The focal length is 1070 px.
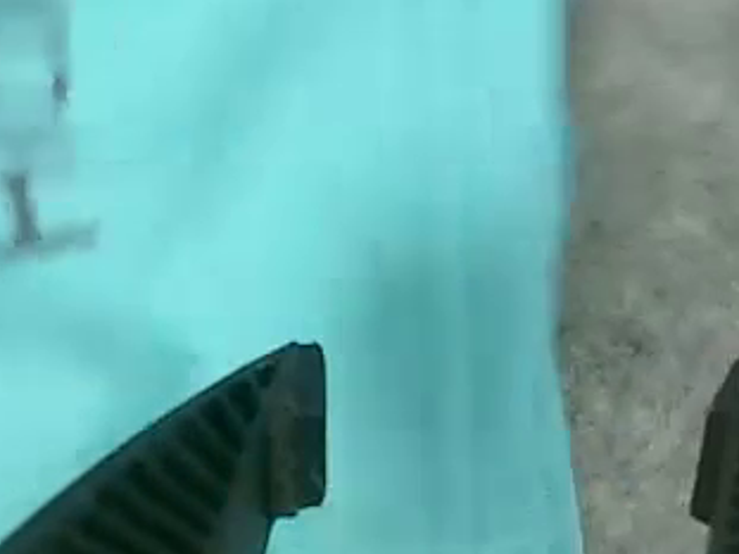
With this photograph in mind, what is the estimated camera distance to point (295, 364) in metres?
0.127

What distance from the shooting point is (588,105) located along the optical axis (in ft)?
0.564

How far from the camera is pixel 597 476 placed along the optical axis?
194 mm

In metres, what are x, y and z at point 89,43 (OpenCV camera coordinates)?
(-0.038, -0.031, 0.144)

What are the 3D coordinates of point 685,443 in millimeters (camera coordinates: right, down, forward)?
(57, 30, 195)

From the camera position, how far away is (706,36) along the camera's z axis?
0.172 meters

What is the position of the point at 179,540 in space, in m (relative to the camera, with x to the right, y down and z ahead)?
(-0.017, 0.024, 0.099)

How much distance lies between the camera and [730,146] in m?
0.179

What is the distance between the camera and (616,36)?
0.169 m

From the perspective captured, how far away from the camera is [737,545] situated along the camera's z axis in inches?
3.79

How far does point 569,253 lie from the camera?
179 millimetres

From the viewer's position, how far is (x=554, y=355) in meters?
0.183

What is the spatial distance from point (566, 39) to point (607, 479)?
0.262ft
